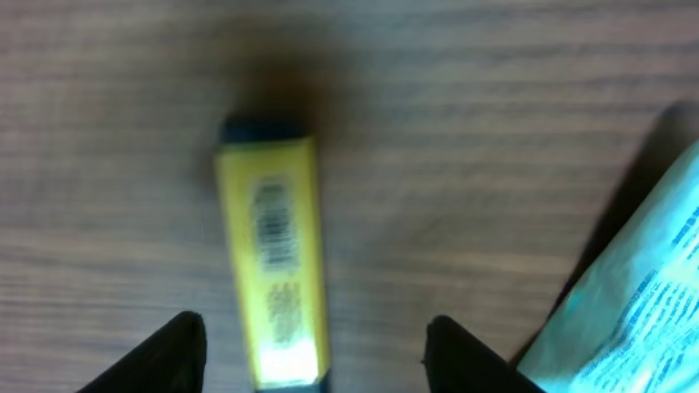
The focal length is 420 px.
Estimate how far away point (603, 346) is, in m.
0.123
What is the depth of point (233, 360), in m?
0.144
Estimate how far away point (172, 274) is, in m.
0.135
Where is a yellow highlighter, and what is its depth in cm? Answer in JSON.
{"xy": [266, 167], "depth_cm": 10.4}
